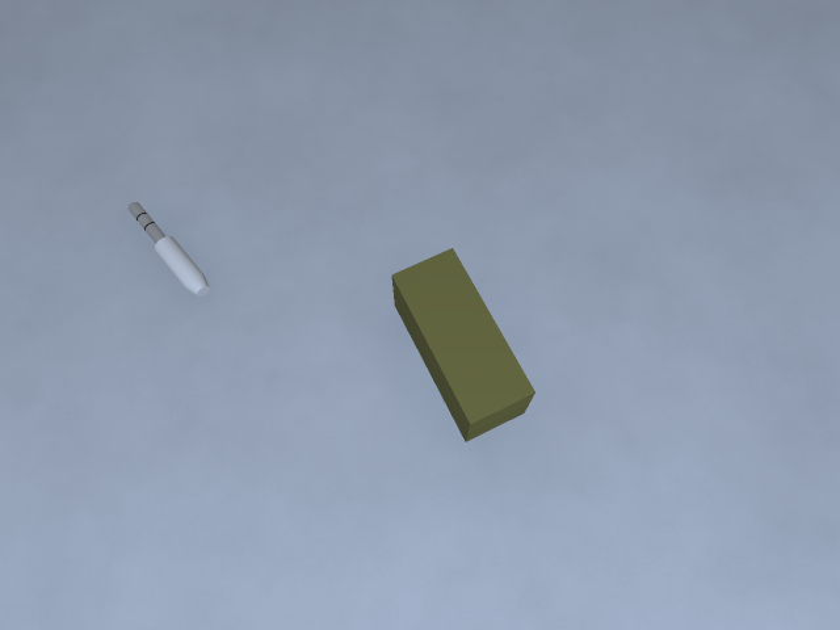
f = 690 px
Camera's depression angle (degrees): 68
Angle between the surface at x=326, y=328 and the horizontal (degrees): 0
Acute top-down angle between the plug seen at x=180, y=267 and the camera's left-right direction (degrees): 49
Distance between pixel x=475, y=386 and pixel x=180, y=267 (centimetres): 15.9
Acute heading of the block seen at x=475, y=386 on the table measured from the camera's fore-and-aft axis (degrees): 25
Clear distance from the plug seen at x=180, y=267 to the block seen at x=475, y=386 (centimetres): 9.2
